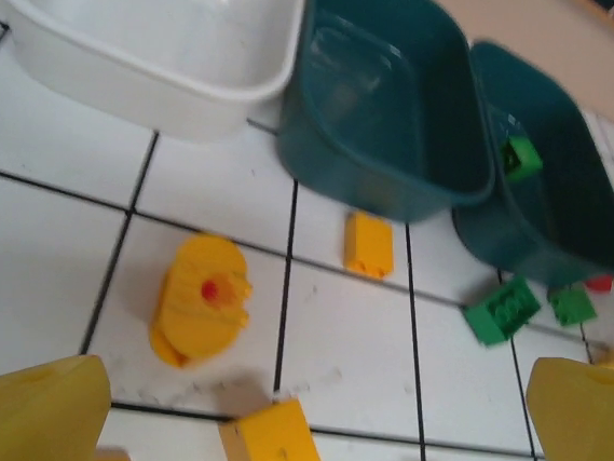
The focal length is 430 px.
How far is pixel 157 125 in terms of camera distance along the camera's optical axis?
0.870 ft

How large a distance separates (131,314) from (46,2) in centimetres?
21.1

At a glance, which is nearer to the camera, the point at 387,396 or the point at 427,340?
the point at 387,396

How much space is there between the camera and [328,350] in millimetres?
262

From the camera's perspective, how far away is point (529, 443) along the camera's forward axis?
0.30 metres

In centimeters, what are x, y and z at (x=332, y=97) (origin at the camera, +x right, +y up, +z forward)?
(2.2, 11.5, 36.6)

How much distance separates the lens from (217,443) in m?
0.21

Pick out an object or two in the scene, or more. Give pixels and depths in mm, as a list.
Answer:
- orange block (276, 447): 192 mm

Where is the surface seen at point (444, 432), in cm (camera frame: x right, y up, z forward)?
(8.8, -12.9, 27.3)

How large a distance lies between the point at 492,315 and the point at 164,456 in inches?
9.31

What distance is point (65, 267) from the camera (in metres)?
0.21

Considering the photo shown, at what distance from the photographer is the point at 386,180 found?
275 millimetres

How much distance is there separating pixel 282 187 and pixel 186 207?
0.236 ft

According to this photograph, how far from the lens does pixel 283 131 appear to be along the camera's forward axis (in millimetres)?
294

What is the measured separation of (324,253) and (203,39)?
0.19m

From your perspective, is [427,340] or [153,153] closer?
[153,153]

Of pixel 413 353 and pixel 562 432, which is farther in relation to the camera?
pixel 413 353

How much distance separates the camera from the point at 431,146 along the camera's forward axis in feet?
1.27
